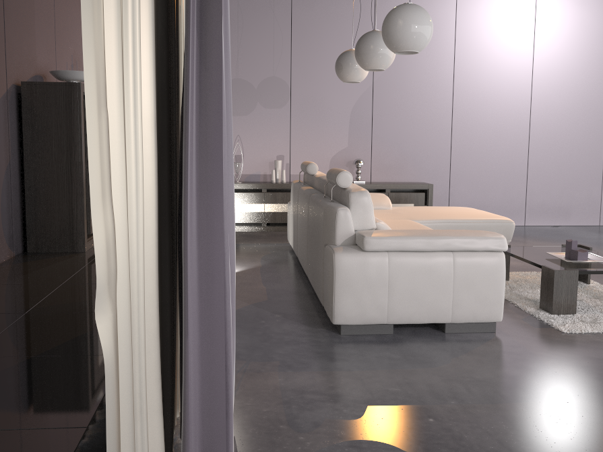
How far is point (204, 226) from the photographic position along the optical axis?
58.4 inches

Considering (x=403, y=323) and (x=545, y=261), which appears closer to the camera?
(x=403, y=323)

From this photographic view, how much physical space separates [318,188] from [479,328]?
1750 mm

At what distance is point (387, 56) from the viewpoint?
432cm

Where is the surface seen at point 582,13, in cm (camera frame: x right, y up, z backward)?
(346, 262, -735)

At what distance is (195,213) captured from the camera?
148 cm

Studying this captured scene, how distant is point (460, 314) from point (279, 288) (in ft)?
4.59

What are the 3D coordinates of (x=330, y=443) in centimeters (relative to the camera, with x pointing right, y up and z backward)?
(10, -73, -204)

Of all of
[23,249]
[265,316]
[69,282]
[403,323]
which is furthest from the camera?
[23,249]

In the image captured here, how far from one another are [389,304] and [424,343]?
0.26 m

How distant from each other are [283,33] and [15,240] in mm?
4378

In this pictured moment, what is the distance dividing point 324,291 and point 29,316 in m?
1.58

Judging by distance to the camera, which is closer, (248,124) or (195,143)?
(195,143)

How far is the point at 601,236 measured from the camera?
6.81 meters

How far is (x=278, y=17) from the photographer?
6970mm

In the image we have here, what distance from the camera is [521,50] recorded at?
7329mm

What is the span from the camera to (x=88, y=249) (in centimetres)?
390

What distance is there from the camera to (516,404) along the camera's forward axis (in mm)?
2368

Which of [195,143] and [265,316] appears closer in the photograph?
[195,143]

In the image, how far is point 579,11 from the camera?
734 cm

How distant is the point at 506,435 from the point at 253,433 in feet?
2.89

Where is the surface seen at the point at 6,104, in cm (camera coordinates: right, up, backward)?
(-176, 72, -350)

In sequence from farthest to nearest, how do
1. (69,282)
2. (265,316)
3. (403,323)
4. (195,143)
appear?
(265,316) → (403,323) → (69,282) → (195,143)
